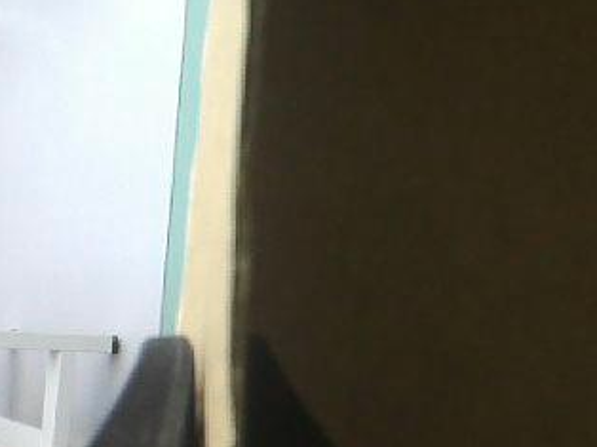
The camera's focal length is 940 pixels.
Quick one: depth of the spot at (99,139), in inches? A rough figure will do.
Relative to the camera, the spot at (99,139) sits at a depth of 117 inches.
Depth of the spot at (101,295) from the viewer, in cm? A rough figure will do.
From the viewpoint of this photo, the spot at (101,295) is 283 centimeters away.
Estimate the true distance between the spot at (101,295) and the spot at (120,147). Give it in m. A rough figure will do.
Measured point to point, the spot at (101,295) and the spot at (120,147) are 0.46 meters apart.
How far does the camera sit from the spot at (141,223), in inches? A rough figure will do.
The spot at (141,223) appears at a camera distance of 104 inches.
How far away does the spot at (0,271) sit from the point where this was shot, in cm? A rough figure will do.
Seen from the camera, the spot at (0,271) lies at a depth of 368 centimeters.
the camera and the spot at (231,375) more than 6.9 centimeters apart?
yes
